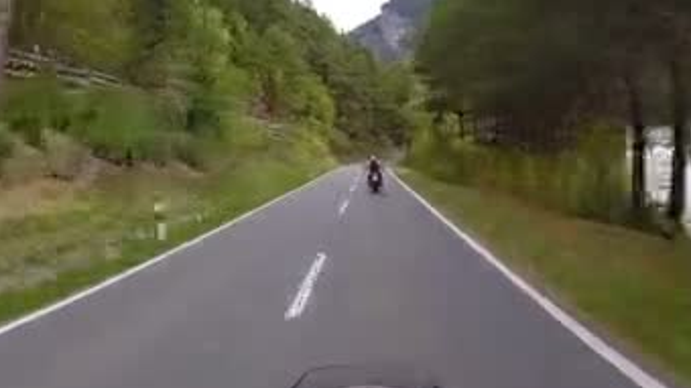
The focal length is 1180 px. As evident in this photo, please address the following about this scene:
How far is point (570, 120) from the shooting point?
32.2 metres

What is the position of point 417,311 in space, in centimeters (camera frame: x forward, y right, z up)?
(1363, 84, -136)

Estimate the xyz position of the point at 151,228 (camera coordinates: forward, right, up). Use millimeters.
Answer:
(27933, -4606, -819)

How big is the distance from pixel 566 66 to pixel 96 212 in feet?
44.3

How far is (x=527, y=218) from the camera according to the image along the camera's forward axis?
2987 cm

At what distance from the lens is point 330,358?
1031 centimetres

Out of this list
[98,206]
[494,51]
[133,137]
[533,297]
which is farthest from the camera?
[133,137]

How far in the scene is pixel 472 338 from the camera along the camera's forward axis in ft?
38.1

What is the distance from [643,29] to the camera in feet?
59.7

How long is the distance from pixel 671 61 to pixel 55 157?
19.1 metres

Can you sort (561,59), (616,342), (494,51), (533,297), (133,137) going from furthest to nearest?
1. (133,137)
2. (494,51)
3. (561,59)
4. (533,297)
5. (616,342)

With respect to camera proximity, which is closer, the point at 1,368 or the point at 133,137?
the point at 1,368

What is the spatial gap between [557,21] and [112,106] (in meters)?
22.7

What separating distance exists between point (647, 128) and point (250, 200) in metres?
19.9

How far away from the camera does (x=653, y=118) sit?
26.3 m

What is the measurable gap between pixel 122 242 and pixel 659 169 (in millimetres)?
14821

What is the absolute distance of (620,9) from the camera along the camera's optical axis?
18.0 meters

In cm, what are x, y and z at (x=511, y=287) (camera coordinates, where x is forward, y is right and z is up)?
(1624, 229, -129)

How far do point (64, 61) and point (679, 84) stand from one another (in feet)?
89.7

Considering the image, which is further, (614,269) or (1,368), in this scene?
(614,269)

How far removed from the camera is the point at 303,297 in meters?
15.1

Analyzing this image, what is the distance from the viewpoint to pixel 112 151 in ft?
130
